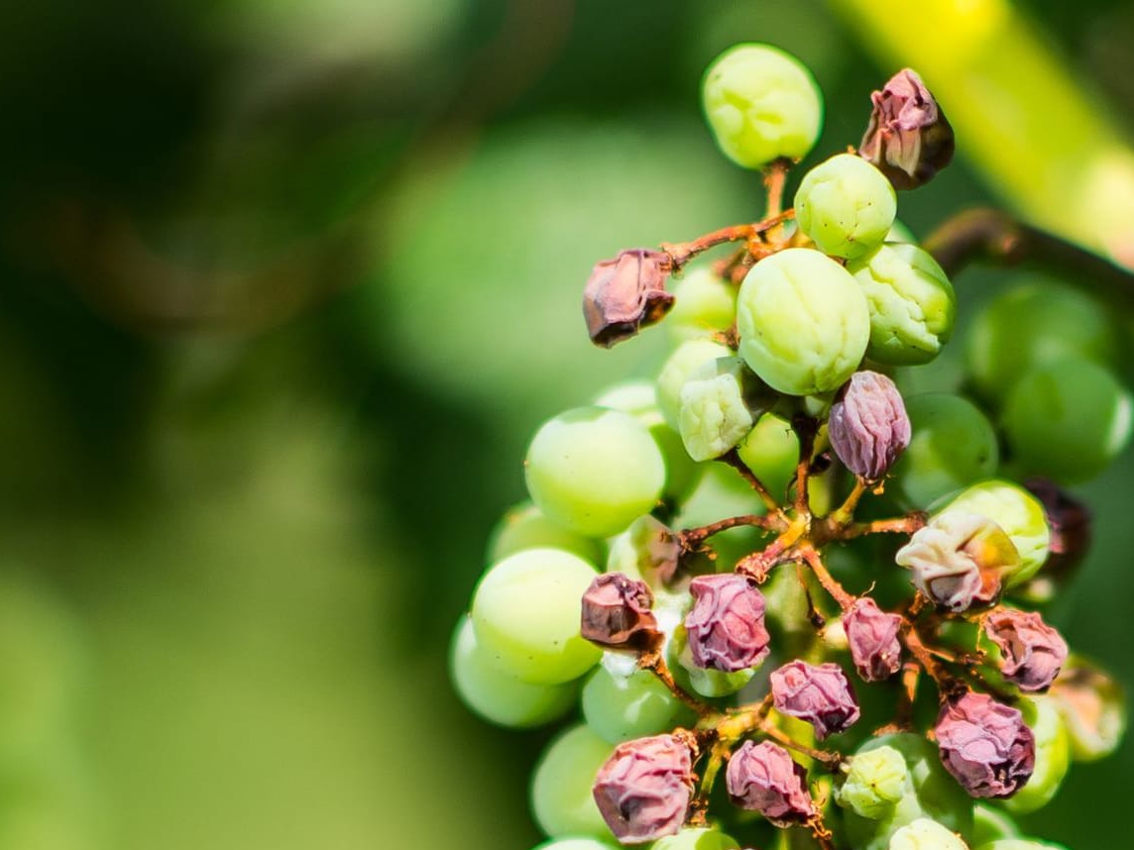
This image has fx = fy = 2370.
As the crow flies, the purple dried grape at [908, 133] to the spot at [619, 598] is 51 mm.
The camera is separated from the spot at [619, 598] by 214 mm.
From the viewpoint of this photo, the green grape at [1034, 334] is 251 mm away.
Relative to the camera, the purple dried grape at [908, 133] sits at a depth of 220 mm.
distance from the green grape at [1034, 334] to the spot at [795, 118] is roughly 37 mm
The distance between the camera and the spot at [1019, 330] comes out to 252 mm.
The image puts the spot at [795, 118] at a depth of 231 mm.
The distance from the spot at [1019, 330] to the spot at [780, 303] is 49 mm.
